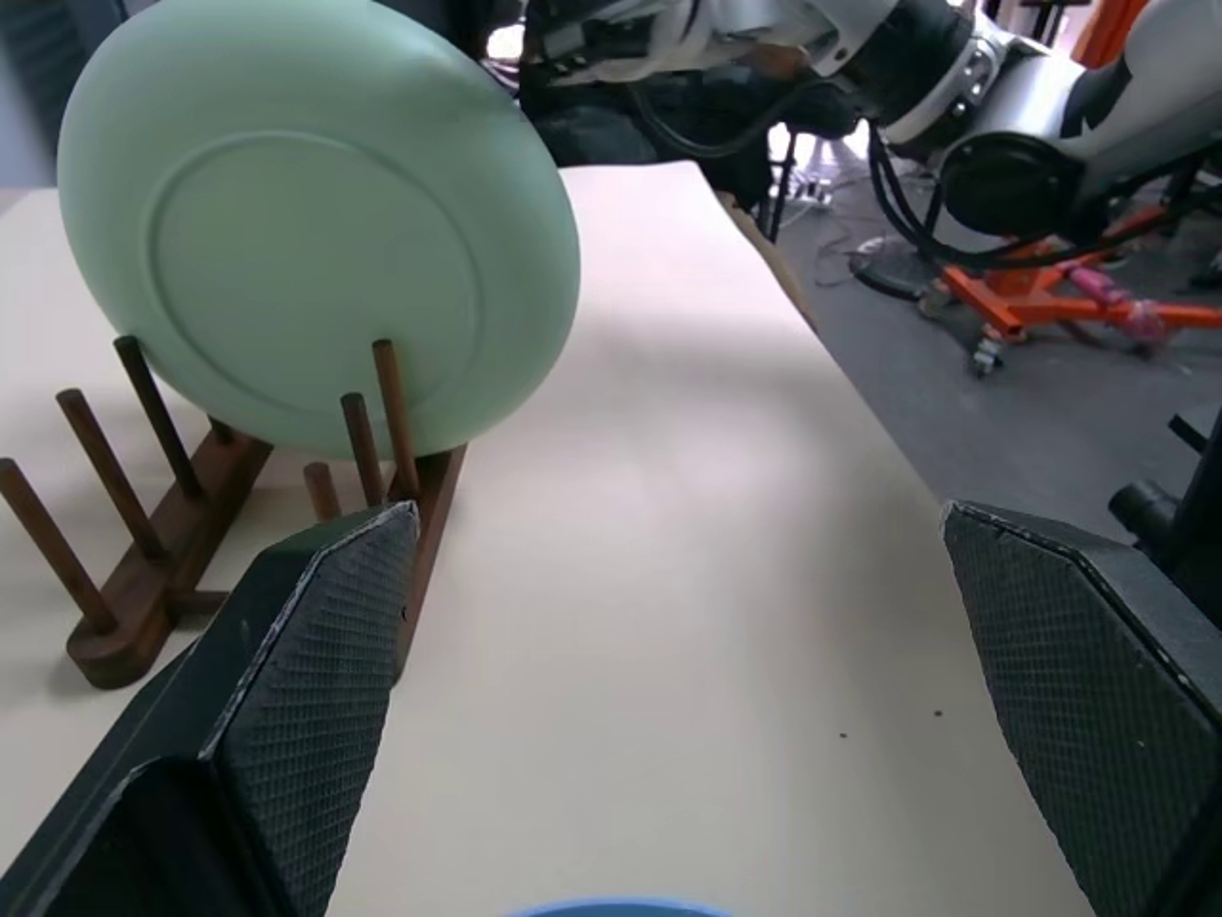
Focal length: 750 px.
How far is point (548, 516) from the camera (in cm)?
33.9
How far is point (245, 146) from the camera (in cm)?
22.7
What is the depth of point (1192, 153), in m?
0.321
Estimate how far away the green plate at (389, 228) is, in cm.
25.5
